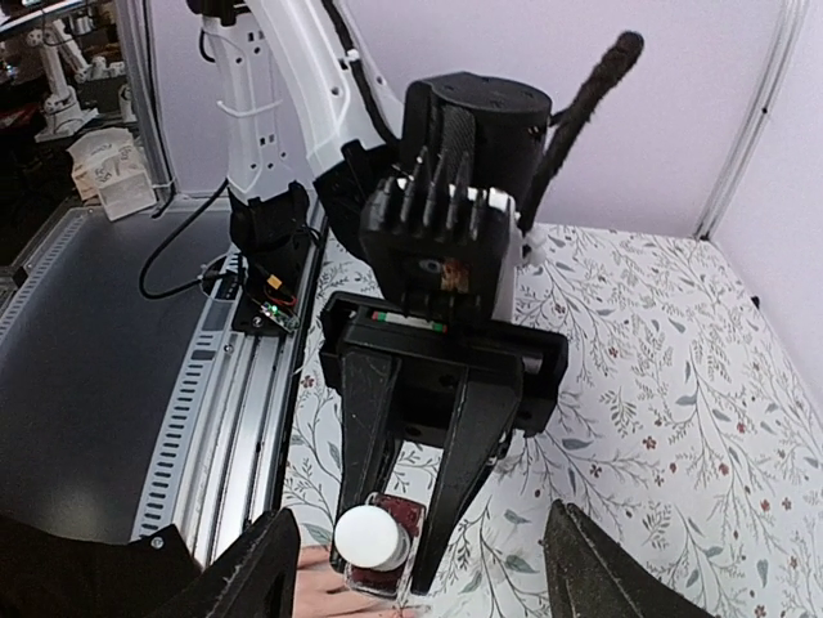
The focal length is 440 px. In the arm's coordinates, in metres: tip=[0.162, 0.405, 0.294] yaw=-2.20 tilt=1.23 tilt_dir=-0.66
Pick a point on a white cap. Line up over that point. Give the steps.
White cap: at (369, 540)
Spot straight below the gripper: (412, 550)
Error right in the picture: about -0.012 m
Error up in the picture: about -0.002 m
Picture right, in the arm's axes = (cos(yaw), sin(yaw)) = (cos(-2.20), sin(-2.20)) = (-0.589, -0.808)
Picture up, in the arm's axes = (-sin(yaw), cos(yaw)) = (0.808, -0.589)
Move = error right * picture right + error up * picture up = -0.012 * (-0.589, -0.808) + (-0.002) * (0.808, -0.589) = (0.005, 0.011) m
Goal = tip + move = (0.162, 0.405) + (0.005, 0.011) = (0.167, 0.416) m
Length of the move = sqrt(0.005^2 + 0.011^2) = 0.012 m
Lined up already (within 0.02 m)? 0.012 < 0.02, so yes
